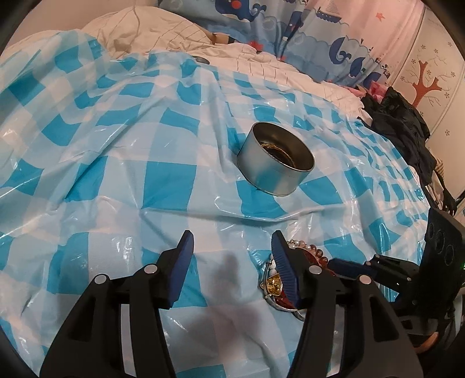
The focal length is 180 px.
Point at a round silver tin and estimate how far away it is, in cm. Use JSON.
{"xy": [276, 163], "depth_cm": 19.4}
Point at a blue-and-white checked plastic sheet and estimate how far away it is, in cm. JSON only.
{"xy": [163, 174], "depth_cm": 18.5}
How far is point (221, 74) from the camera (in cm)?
46.9
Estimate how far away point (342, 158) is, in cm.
29.4
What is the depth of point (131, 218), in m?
0.159
